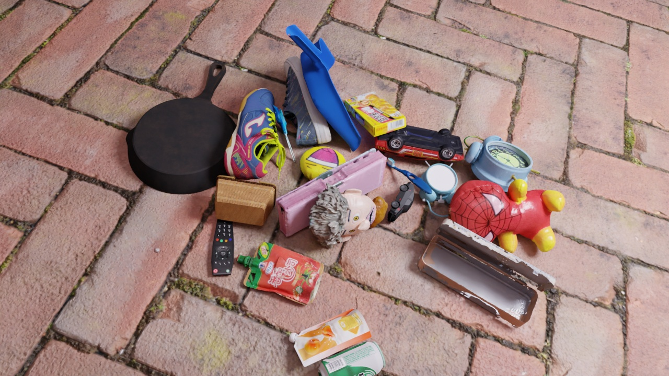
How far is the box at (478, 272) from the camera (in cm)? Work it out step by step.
Edges: (430, 240), (535, 304)
Actual size ~ 22.1 cm
Apparent size = sqrt((535 - 430)**2 + (304 - 240)**2) = 123 px
Focal length ~ 480 px
Depth = focal length * actual size / apparent size = 480 * 22.1 / 123 = 86.2 cm
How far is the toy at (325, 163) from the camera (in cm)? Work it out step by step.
Edges: (301, 171), (339, 152)
Actual size ~ 8.7 cm
Apparent size = sqrt((339 - 301)**2 + (171 - 152)**2) = 42 px
Depth = focal length * actual size / apparent size = 480 * 8.7 / 42 = 99.4 cm
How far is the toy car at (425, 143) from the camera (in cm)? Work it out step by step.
Edges: (375, 138), (462, 146)
Actual size ~ 18.7 cm
Apparent size = sqrt((462 - 375)**2 + (146 - 138)**2) = 87 px
Depth = focal length * actual size / apparent size = 480 * 18.7 / 87 = 103.2 cm
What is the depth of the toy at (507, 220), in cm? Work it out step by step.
Edges: (449, 205), (555, 240)
Actual size ~ 21.4 cm
Apparent size = sqrt((555 - 449)**2 + (240 - 205)**2) = 112 px
Depth = focal length * actual size / apparent size = 480 * 21.4 / 112 = 91.7 cm
